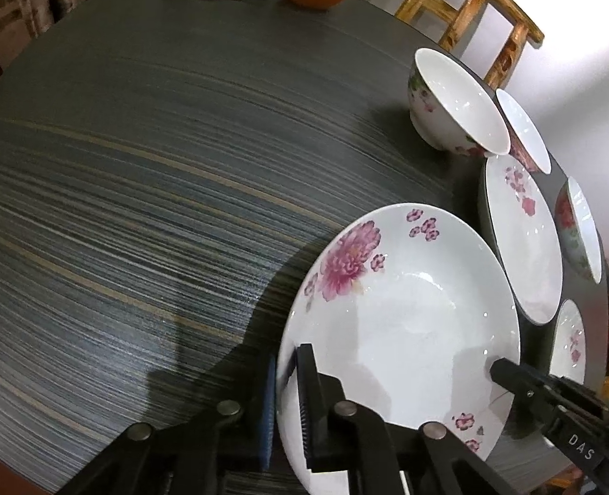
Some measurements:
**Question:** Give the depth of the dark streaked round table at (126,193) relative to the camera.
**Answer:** approx. 134 mm

